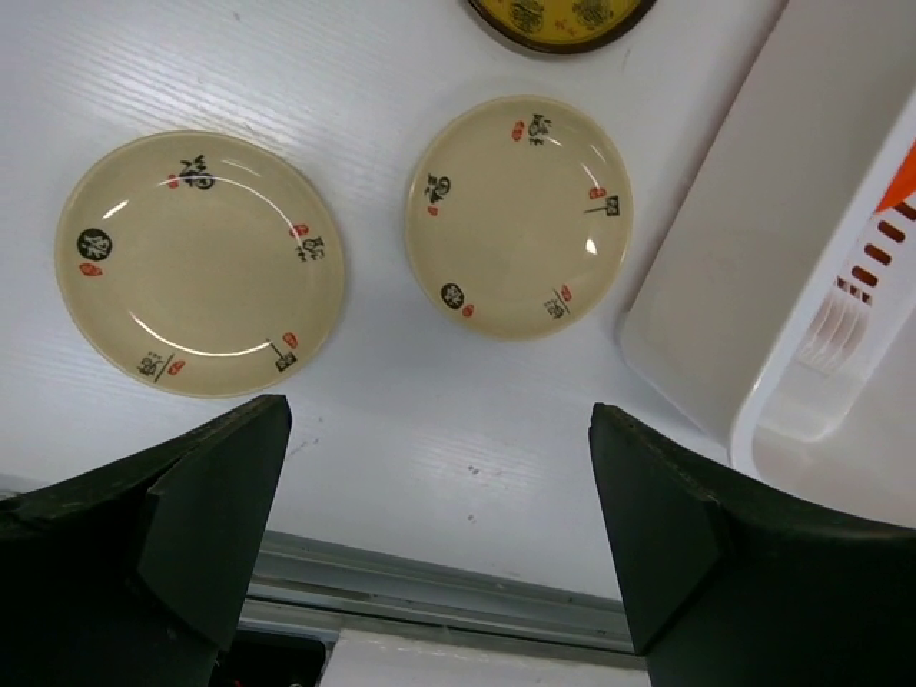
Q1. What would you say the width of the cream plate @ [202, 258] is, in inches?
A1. 5.9 inches

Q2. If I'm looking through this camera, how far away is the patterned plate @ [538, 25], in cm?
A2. 32.9 centimeters

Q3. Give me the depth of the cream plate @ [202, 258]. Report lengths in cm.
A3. 32.5 centimeters

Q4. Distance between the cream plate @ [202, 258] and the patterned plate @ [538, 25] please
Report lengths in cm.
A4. 24.0 centimeters

